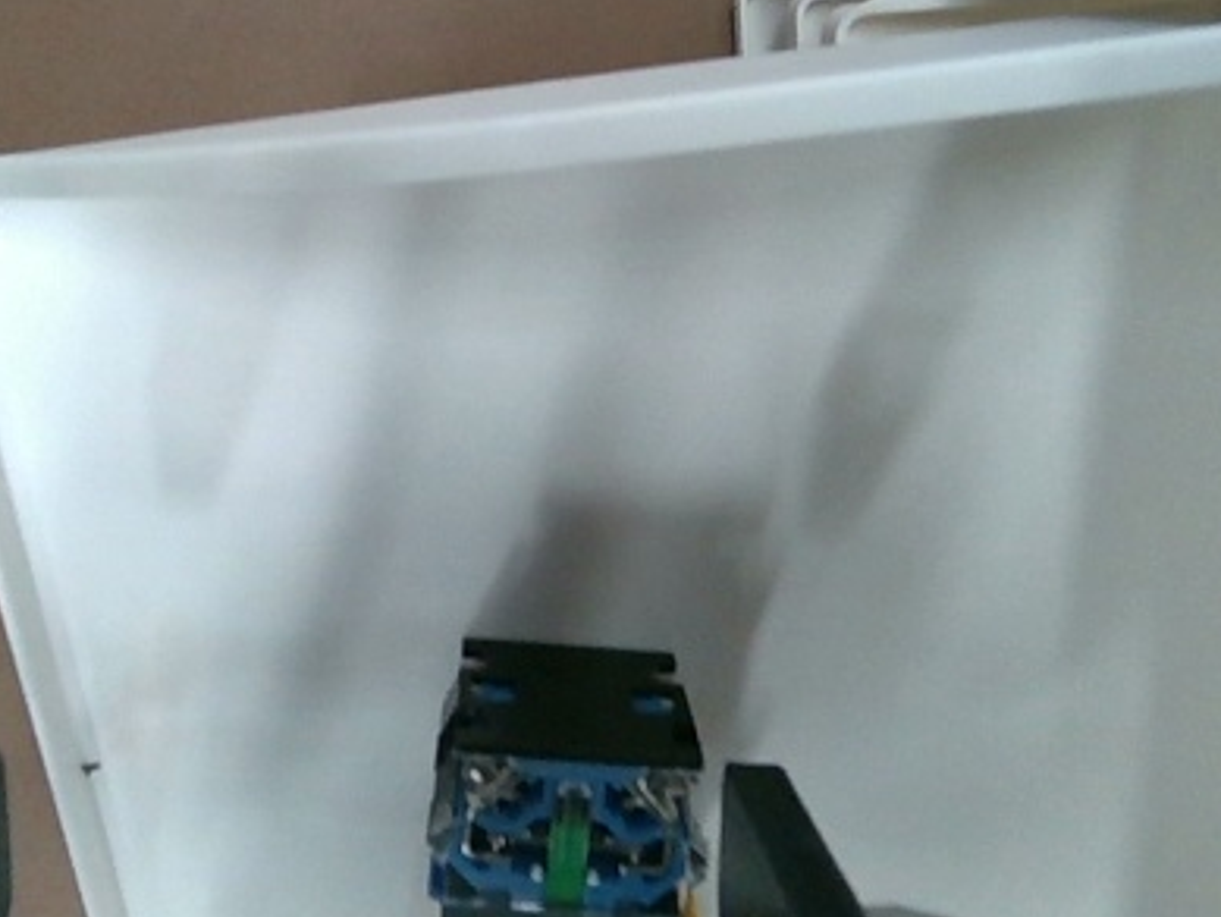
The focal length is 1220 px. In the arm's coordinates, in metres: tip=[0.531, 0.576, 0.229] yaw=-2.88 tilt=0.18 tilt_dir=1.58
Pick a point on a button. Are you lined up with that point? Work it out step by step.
Button: pixel (569, 824)
Where the gripper would land: (389, 680)
Error right in the picture ≈ 0.025 m
Error up in the picture ≈ -0.002 m
Picture right, in the arm's axes = (cos(yaw), sin(yaw)) = (cos(-2.88), sin(-2.88)) = (-0.966, -0.259)
Picture up, in the arm's axes = (-sin(yaw), cos(yaw)) = (0.259, -0.966)
Move = error right × picture right + error up × picture up = 0.025 × (-0.966, -0.259) + (-0.002) × (0.259, -0.966) = (-0.025, -0.005) m
New position = tip + move = (0.531, 0.576) + (-0.025, -0.005) = (0.506, 0.571) m
Distance to move = √((-0.025)² + (-0.005)²) = 0.025 m
Lined up (within 0.02 m)? 0.025 ≥ 0.02, so no
